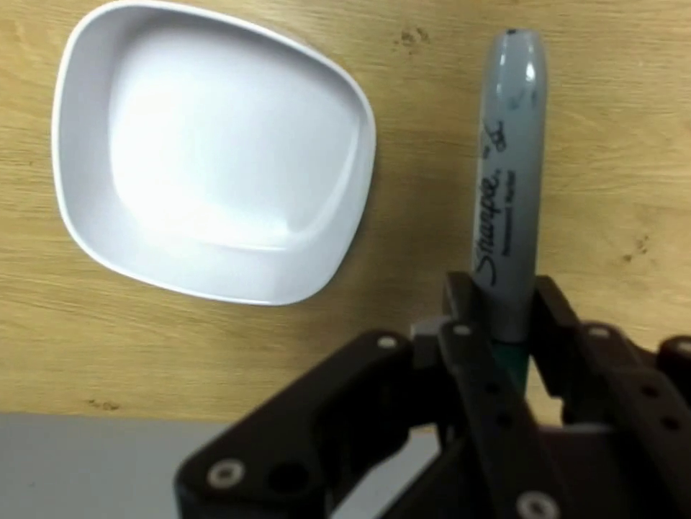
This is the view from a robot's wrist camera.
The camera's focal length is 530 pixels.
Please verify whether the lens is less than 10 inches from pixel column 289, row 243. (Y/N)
N.
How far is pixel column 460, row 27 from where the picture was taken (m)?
0.334 meters.
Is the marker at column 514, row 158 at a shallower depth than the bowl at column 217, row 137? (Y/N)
Y.
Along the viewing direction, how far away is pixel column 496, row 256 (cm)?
14.5 centimeters.
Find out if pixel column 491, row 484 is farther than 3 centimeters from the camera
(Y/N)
Y.
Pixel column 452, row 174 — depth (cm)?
38.2 centimeters.
